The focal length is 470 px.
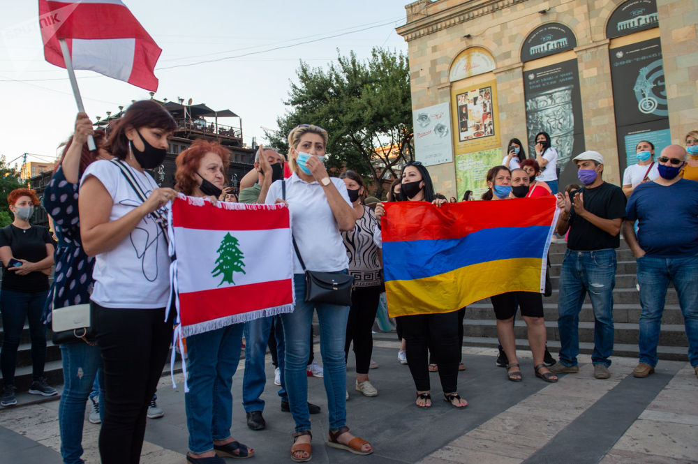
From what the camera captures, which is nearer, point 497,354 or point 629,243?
point 629,243

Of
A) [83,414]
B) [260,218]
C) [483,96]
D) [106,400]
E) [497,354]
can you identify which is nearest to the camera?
[106,400]

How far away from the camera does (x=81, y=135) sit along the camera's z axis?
8.06ft

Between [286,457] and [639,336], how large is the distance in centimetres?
412

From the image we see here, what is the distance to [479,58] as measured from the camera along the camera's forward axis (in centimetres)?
1678

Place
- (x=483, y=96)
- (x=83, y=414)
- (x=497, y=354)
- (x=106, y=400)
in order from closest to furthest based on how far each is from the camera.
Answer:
(x=106, y=400) → (x=83, y=414) → (x=497, y=354) → (x=483, y=96)

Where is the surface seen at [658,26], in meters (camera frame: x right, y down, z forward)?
(8.60, -5.70, 13.14)

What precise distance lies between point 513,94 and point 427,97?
132 inches

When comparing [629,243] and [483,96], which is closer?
[629,243]

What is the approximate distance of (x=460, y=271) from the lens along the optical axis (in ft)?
14.3

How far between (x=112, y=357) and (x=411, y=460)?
1.84 m

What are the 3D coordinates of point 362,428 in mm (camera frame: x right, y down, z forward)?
(102, 1475, 3557)

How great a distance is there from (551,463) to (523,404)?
1.18 m

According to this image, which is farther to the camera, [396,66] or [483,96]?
[396,66]

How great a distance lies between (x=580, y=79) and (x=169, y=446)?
15222 millimetres

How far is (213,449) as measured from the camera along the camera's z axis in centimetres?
277

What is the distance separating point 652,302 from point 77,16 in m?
5.29

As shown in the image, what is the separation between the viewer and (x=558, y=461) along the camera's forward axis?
2.76 metres

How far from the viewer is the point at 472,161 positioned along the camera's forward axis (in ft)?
55.7

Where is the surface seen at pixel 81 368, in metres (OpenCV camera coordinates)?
(-1.48, 0.75, 2.61)

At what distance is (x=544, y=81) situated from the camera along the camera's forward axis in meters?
15.3

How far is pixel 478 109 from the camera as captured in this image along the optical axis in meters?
16.8

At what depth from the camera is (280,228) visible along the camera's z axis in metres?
3.27
